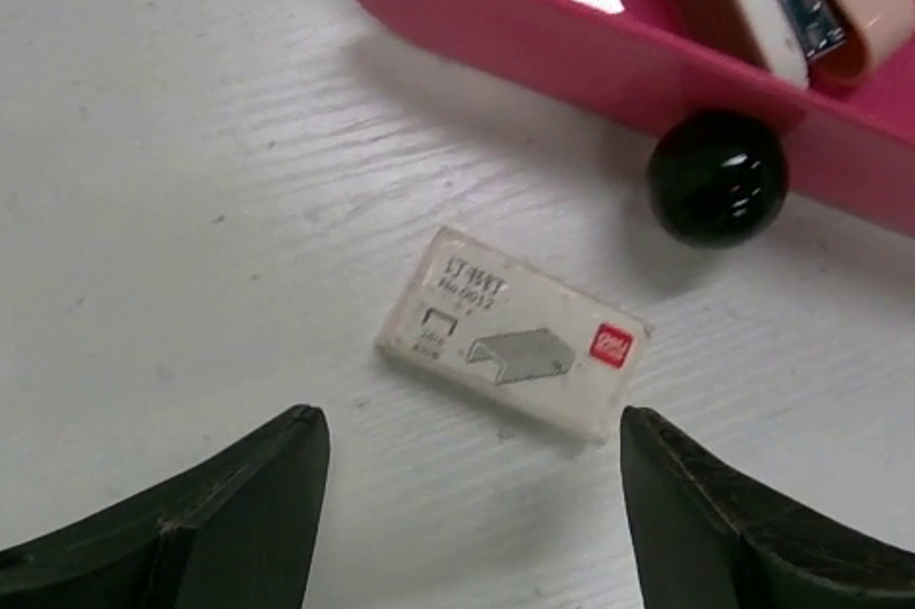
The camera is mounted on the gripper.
Drag the black round knob horizontally toward the nearest side edge of the frame. Which of its sides is at the front, right or left?
=> right
Which word, right or left, makes 'the black round knob is not to the ___ of the gripper' false from the camera's view?
=> right
